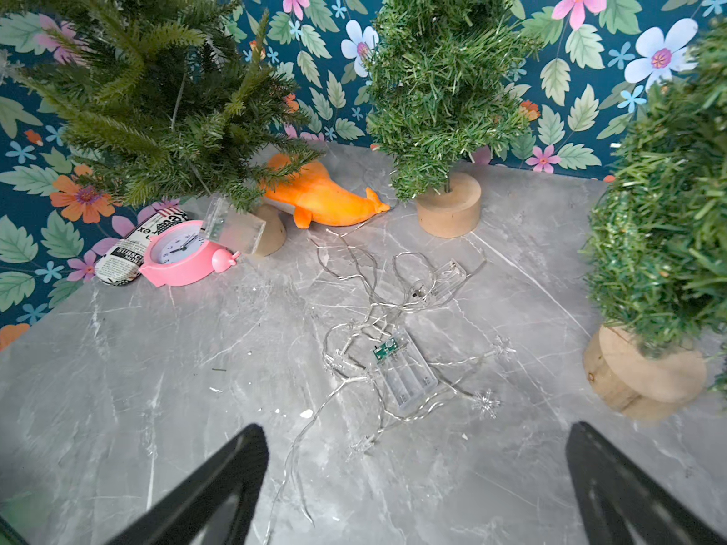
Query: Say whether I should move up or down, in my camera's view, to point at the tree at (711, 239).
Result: up
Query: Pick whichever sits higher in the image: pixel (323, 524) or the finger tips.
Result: the finger tips
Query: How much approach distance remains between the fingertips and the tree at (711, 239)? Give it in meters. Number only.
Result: 0.072
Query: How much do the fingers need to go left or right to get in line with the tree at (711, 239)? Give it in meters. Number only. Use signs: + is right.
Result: 0.140
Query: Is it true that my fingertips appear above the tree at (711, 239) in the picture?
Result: no
